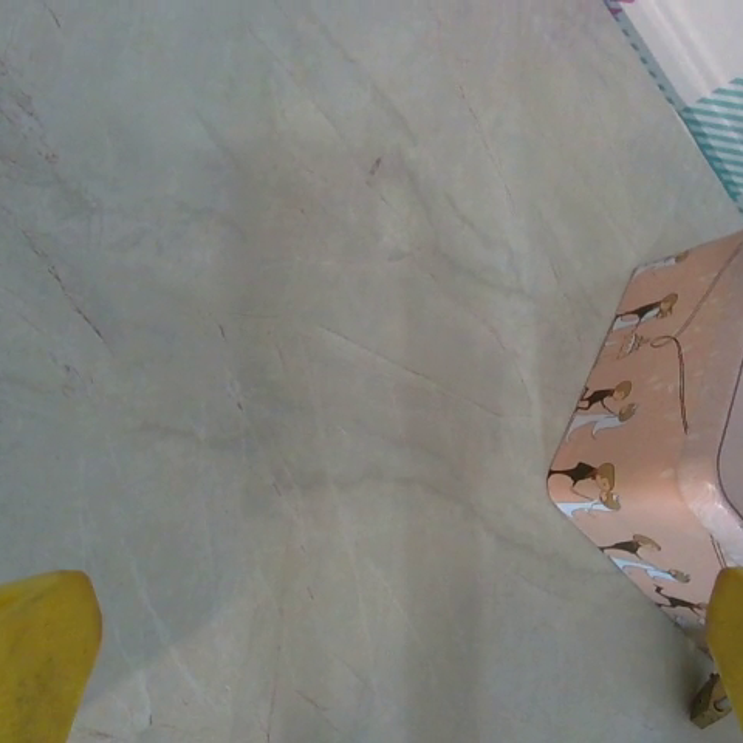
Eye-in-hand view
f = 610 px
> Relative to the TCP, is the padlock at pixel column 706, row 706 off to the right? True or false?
true
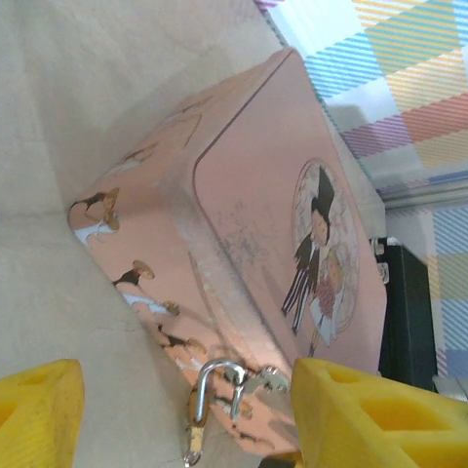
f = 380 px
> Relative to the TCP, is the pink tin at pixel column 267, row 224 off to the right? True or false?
true
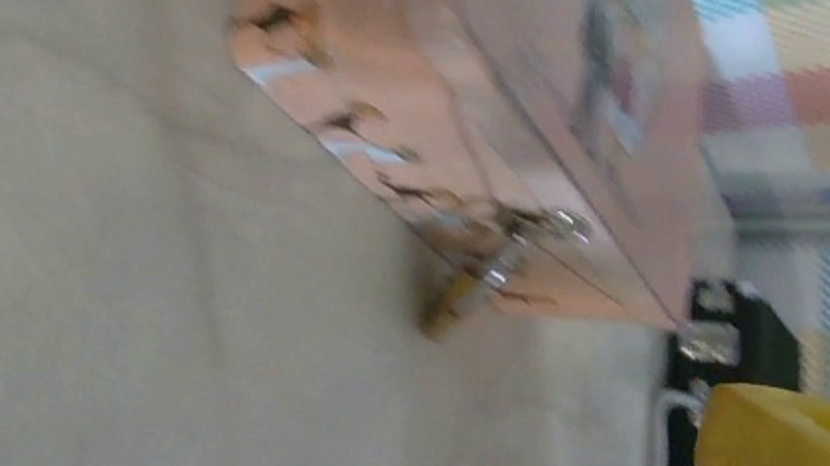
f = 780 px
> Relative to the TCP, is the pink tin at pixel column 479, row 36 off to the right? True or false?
true
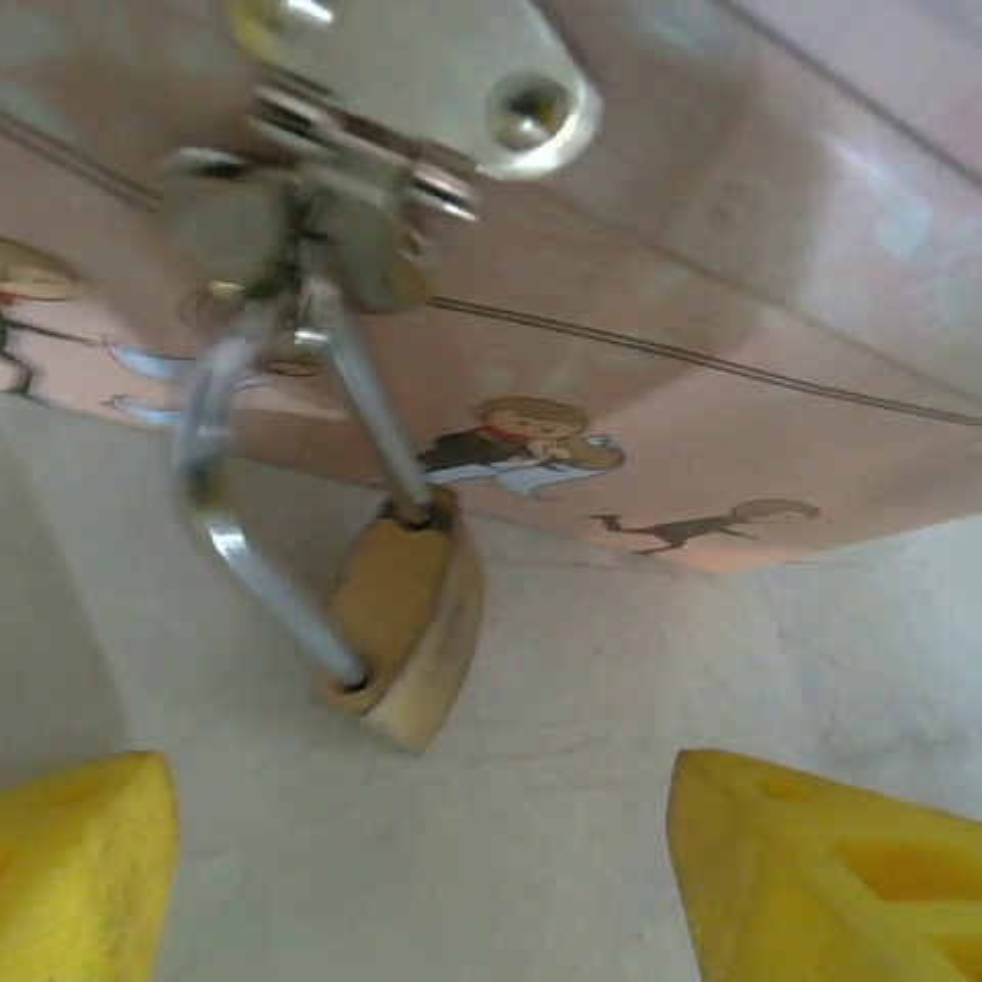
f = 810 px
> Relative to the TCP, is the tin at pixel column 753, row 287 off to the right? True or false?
true
